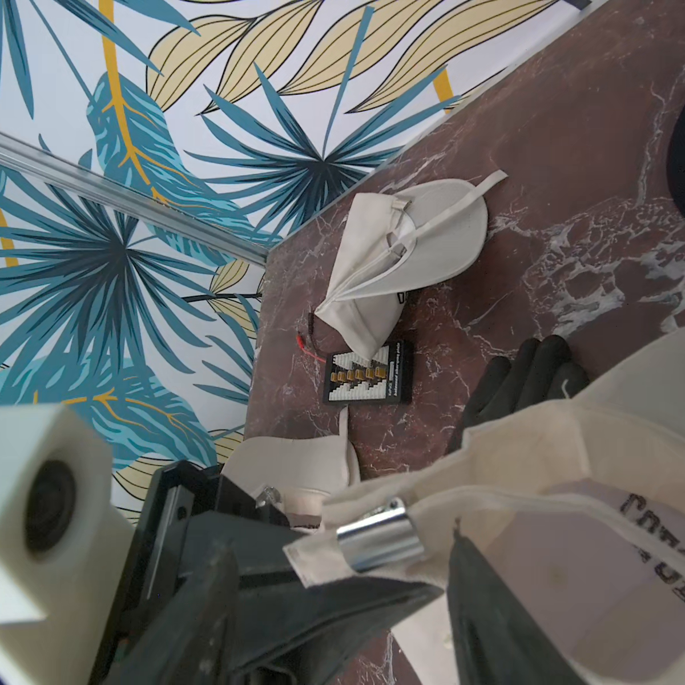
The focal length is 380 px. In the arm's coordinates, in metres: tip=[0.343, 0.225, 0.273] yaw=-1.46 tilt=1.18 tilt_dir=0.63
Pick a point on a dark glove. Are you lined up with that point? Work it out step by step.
Dark glove: at (540, 377)
Where the gripper would land if lowered vertically: (392, 555)
Gap right in the image ≈ -0.037 m, ignoring height (the point only appears right of the landing spot because of the viewpoint)
Gap up in the image ≈ 0.114 m
Image right, in the arm's axes = (cos(yaw), sin(yaw)) = (cos(-1.46), sin(-1.46)) = (0.111, -0.994)
Image up, in the arm's axes = (-sin(yaw), cos(yaw)) = (0.994, 0.111)
Move = gap right × image right + gap up × image up = -0.037 × (0.111, -0.994) + 0.114 × (0.994, 0.111) = (0.109, 0.049) m
New position = tip + move = (0.343, 0.225) + (0.109, 0.049) = (0.452, 0.274) m
Length of the move = √(0.109² + 0.049²) = 0.120 m
Lined up (within 0.02 m)? 0.120 ≥ 0.02, so no
